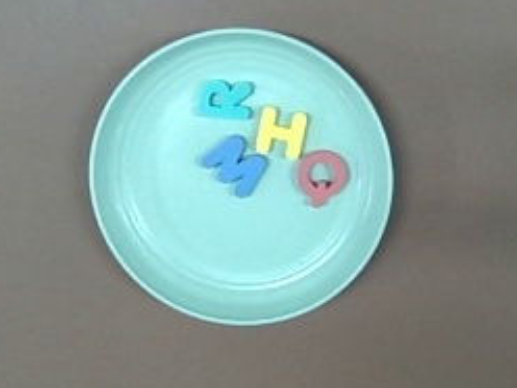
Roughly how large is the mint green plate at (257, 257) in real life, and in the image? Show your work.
Physical size ≈ 19.8 cm
Opposite edges: (90, 177), (390, 177)
Size in pixels = 390 - 90 = 300 px
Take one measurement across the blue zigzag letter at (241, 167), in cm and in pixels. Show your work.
Physical size ≈ 3.5 cm
Opposite edges: (218, 147), (257, 181)
Size in pixels = sqrt((257 - 218)^2 + (181 - 147)^2) = 52 px
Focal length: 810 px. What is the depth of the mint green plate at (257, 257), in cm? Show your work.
Distance from the camera = focal length * physical size / size in pixels = 810 * 19.8 / 300 = 53.5 cm
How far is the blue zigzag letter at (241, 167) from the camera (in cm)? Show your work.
Distance from the camera = focal length * physical size / size in pixels = 810 * 3.5 / 52 = 54.5 cm
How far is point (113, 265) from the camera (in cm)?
57.4
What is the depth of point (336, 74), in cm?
51.2
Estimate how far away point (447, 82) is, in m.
0.534
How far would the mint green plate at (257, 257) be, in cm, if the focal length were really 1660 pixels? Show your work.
Distance from the camera = focal length * physical size / size in pixels = 1660 * 19.8 / 300 = 109.6 cm
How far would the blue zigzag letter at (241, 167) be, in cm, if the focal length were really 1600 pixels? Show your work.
Distance from the camera = focal length * physical size / size in pixels = 1600 * 3.5 / 52 = 107.7 cm
